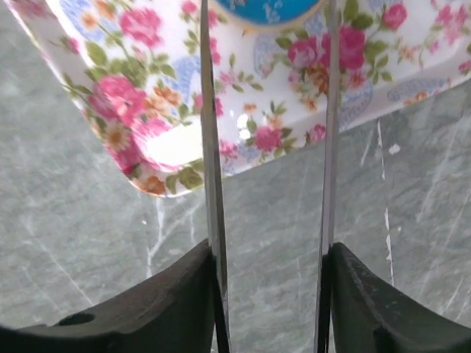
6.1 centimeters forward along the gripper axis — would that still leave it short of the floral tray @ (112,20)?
Yes.

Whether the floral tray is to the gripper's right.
No.

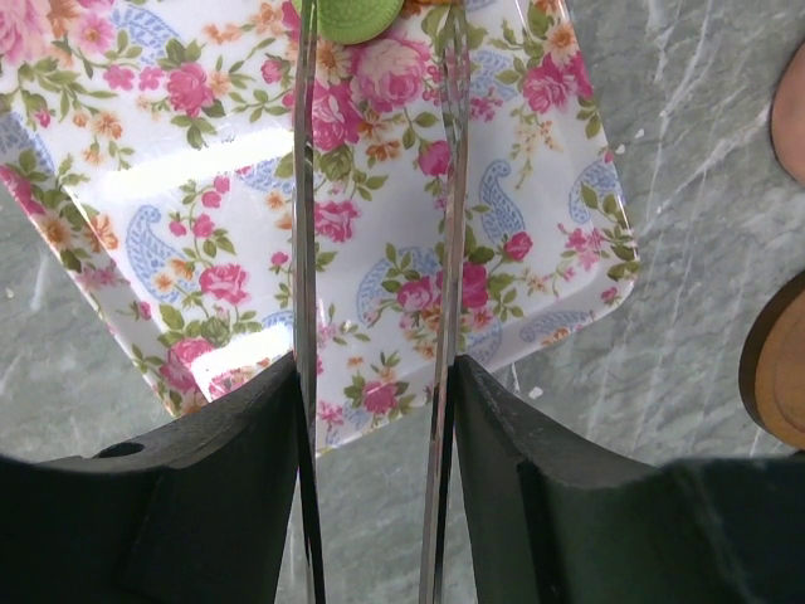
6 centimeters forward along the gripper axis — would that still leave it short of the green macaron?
Yes.

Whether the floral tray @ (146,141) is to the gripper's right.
No.

